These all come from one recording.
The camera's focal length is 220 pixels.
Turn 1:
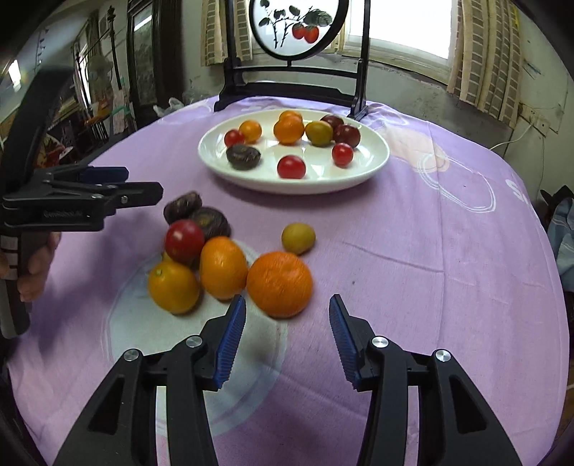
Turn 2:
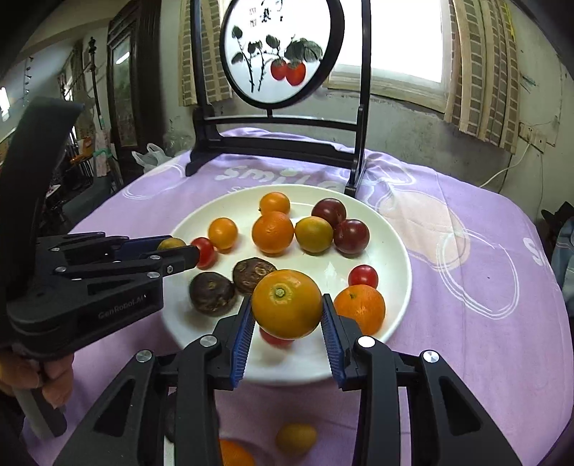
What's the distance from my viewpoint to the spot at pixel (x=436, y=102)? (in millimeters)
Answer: 600
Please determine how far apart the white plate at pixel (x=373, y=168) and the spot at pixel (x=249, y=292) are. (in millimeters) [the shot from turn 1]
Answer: 178
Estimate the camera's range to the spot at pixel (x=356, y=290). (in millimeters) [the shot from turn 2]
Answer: 160
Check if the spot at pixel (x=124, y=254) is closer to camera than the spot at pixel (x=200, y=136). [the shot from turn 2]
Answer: Yes
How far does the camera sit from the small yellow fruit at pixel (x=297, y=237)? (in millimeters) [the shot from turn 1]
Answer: 173
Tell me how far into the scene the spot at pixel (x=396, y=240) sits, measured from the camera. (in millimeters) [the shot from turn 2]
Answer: 215
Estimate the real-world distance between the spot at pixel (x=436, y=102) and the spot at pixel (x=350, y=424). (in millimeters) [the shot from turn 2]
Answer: 1013
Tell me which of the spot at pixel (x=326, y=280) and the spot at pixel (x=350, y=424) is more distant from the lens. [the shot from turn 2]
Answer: spot at pixel (x=326, y=280)
